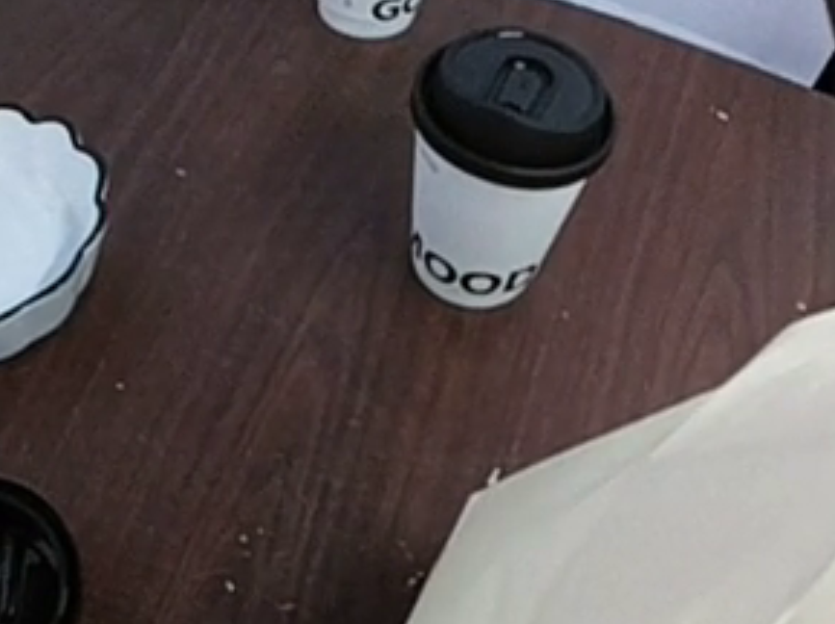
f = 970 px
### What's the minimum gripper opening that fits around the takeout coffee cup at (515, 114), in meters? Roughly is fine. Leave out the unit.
0.08

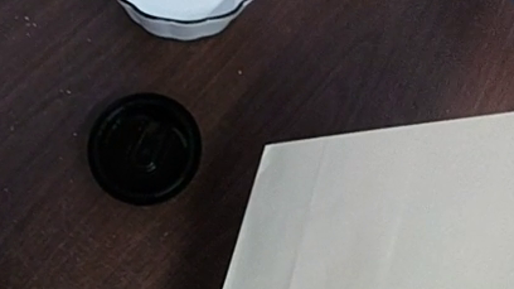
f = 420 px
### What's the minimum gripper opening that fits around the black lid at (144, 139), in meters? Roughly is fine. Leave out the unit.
0.09

